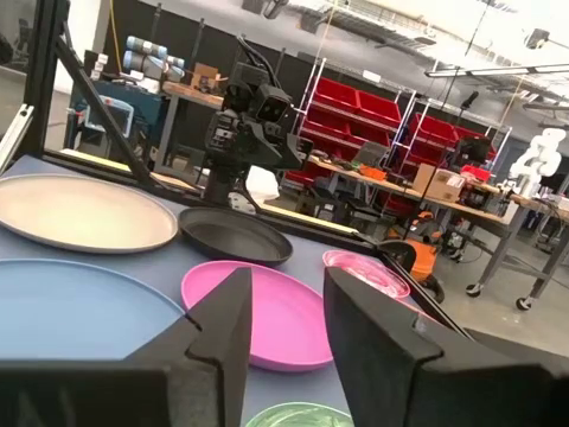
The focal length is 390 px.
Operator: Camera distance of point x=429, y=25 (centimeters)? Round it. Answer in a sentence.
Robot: The depth of point x=429, y=25 is 435 cm.
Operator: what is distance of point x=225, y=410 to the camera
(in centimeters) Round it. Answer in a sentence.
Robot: Point x=225, y=410 sits 6 cm from the camera.
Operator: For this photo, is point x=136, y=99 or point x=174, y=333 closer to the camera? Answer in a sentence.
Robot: Checking point x=136, y=99 against point x=174, y=333, the one with less depth is point x=174, y=333.
